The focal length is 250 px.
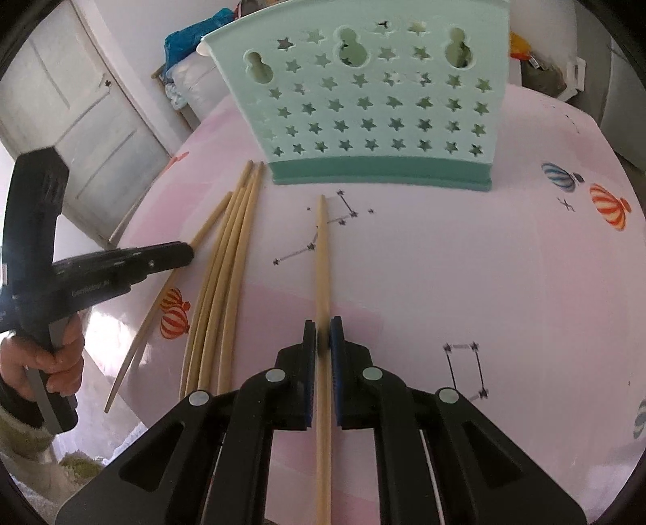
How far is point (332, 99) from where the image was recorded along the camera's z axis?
131 mm

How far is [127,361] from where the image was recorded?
0.15 m

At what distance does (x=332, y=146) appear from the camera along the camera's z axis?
0.541 ft

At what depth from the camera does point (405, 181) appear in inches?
6.72

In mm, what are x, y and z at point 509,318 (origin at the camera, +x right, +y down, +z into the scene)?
(105, 29, 107)

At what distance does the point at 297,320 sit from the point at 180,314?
0.10 m

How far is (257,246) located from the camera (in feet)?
0.59

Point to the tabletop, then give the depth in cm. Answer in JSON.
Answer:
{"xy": [444, 263], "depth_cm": 13.5}

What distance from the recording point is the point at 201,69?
0.68 meters

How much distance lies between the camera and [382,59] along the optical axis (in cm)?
9.8

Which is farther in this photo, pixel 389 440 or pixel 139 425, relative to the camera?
pixel 139 425

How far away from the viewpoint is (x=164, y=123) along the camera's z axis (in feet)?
3.87

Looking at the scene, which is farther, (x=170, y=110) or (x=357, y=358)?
(x=170, y=110)

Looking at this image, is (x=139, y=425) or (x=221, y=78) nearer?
(x=139, y=425)

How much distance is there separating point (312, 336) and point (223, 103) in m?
0.55

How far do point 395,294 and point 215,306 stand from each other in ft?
0.38

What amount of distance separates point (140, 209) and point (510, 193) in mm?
424

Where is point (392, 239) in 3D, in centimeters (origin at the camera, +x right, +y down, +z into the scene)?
(4.6, -1.7, 15.2)
